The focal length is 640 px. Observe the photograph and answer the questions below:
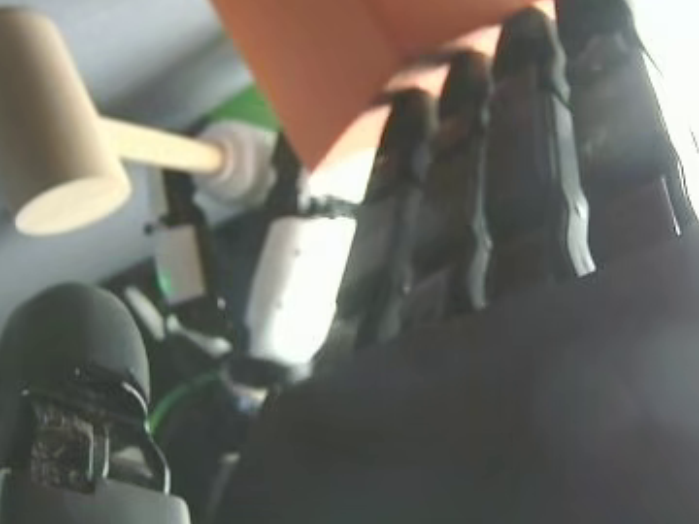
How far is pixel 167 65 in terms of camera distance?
13.80 inches

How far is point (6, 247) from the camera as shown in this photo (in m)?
0.507

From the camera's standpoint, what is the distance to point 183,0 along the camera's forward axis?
296mm

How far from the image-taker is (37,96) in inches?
9.05

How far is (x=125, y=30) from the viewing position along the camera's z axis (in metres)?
0.295

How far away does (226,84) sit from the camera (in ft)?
1.394
